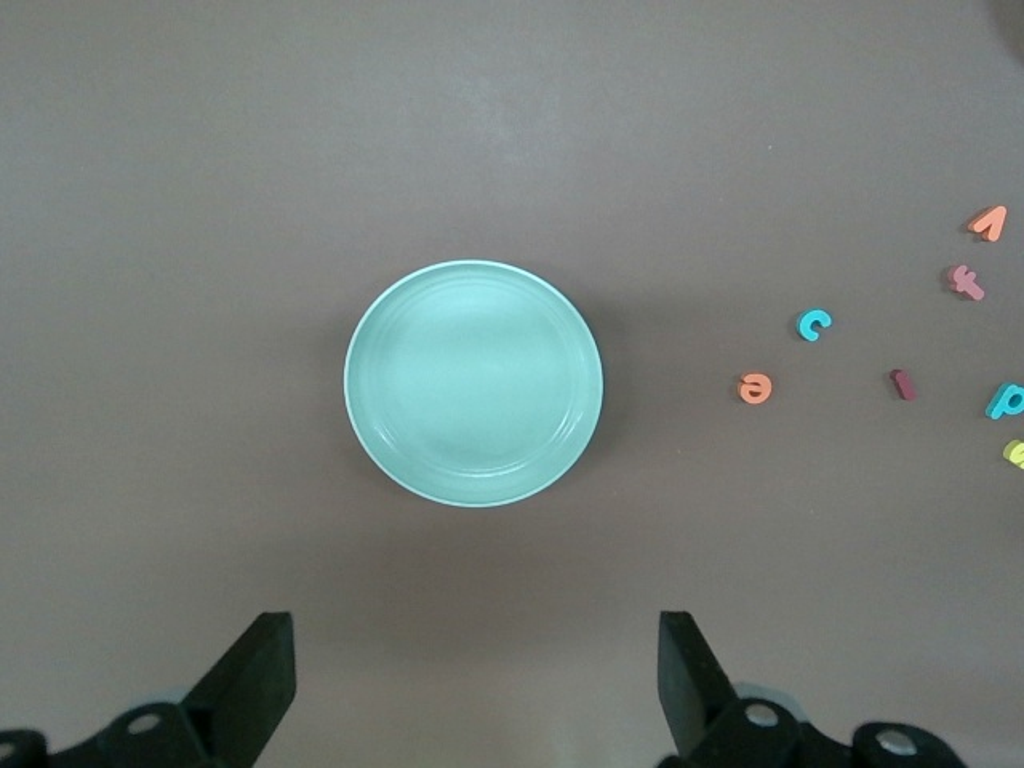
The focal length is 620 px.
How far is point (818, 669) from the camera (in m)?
0.59
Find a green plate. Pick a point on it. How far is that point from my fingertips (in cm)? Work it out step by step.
Where the fingertips would meet: pixel (478, 625), depth ~ 16.4 cm
Green plate: pixel (474, 384), depth ~ 49.7 cm
Forward = object depth - fingertip depth = 49.7 - 16.4 = 33.3 cm
Right of the fingertips ~ -2.4 cm
Down from the fingertips ~ -6.7 cm
Distance = sqrt(forward**2 + right**2 + down**2) = sqrt(33.3**2 + (-2.4)**2 + (-6.7)**2) = 34.1 cm
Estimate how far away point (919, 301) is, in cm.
48.7
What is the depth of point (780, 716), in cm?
10.2
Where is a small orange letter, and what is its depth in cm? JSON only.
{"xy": [756, 384], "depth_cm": 50.0}
